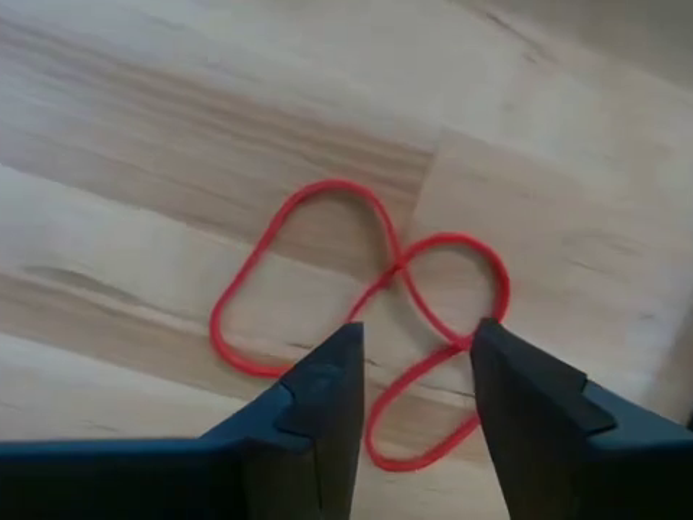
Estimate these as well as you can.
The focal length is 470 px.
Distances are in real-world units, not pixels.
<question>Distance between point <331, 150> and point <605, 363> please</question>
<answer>about 97 millimetres</answer>
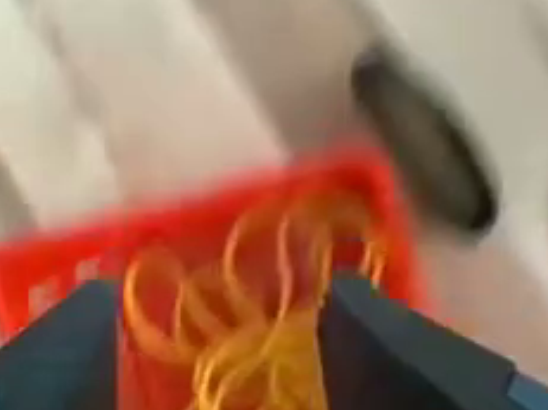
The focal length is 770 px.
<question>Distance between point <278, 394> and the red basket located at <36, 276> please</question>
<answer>about 86 millimetres</answer>
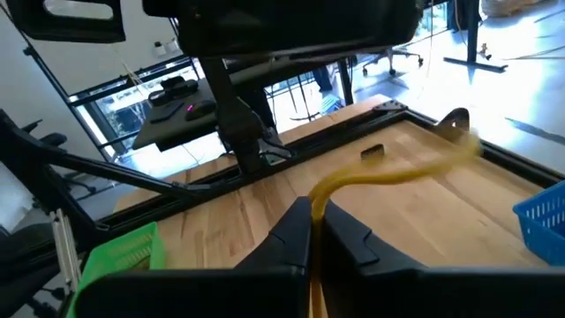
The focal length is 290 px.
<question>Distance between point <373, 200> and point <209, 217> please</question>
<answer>about 310 millimetres</answer>
